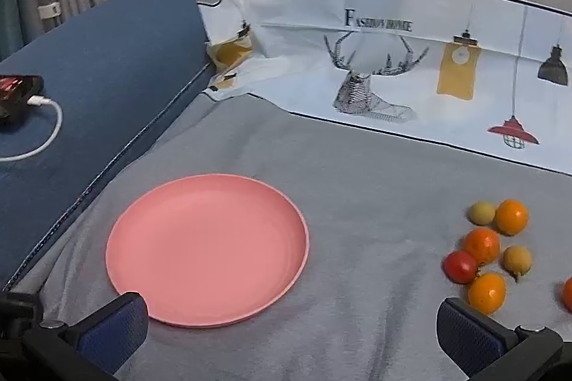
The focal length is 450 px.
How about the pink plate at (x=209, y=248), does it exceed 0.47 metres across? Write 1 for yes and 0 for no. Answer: 0
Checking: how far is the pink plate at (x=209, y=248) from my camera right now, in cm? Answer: 43.0 centimetres
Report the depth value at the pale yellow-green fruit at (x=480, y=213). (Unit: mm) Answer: 456 millimetres
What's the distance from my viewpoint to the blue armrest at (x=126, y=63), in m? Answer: 0.499 metres
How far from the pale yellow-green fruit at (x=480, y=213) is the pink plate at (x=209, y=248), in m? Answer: 0.289 metres
